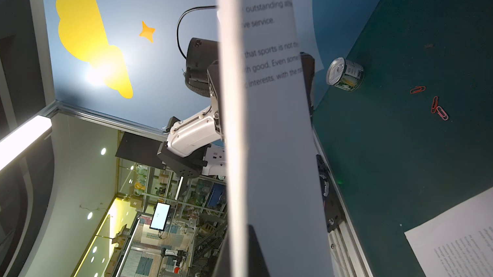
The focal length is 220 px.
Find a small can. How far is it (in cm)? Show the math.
Pixel: (345, 73)
Edges: (328, 68), (362, 80)
Span in the image = √((362 − 328)² + (80 − 68)²) = 36 px
Actual span ≈ 9.4 cm
Distance = focal length × actual span / span in the image = 220 × 9.4 / 36 = 57.4 cm
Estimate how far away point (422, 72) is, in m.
0.422
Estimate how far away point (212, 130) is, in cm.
46.1
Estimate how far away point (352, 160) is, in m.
0.541
